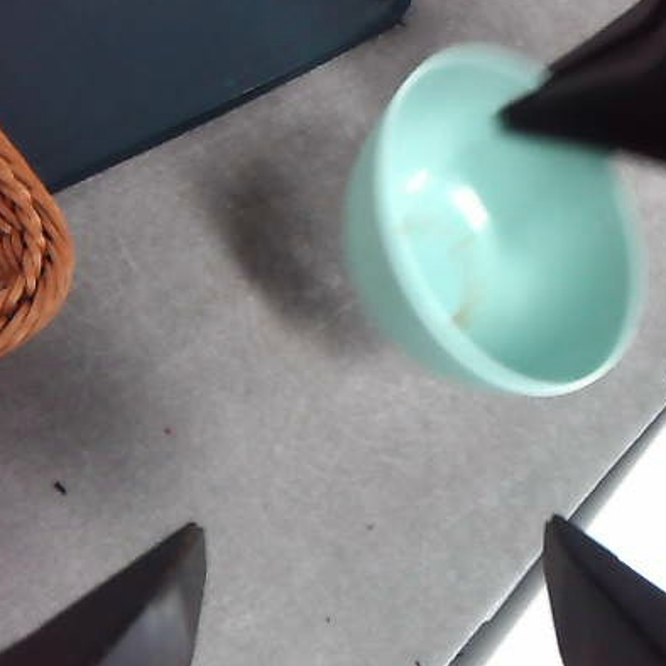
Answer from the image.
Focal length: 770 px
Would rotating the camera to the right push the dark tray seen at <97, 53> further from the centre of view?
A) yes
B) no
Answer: A
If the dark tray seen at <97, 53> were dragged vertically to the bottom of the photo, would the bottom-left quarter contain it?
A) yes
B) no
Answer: A
